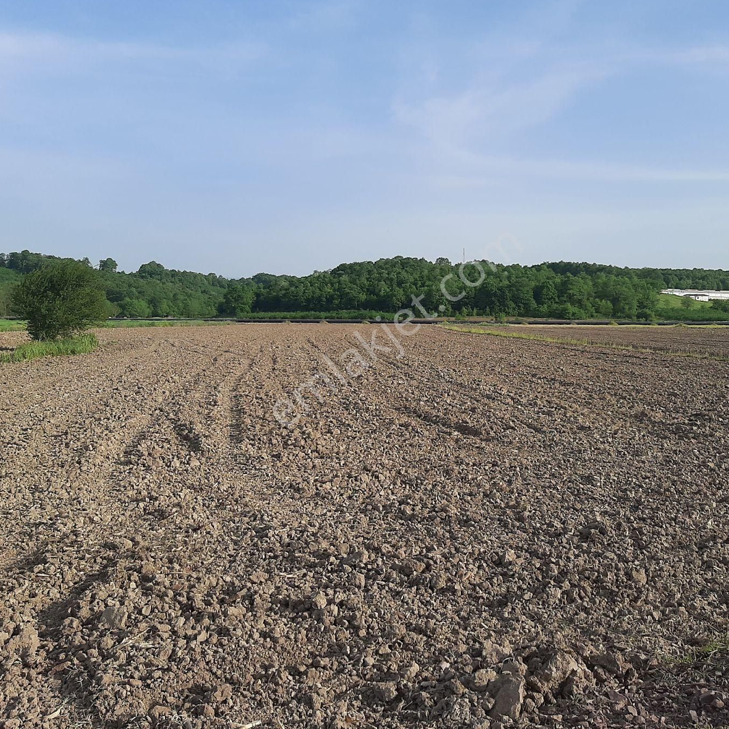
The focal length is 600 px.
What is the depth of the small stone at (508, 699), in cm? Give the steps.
Edge pixels: (511, 675), (504, 715)
Real span ~ 23.5 cm
Span in pixels = sqrt((511 - 504)**2 + (715 - 675)**2) = 41 px
Distance = focal length * real span / span in pixels = 600 * 23.5 / 41 = 343.9 cm
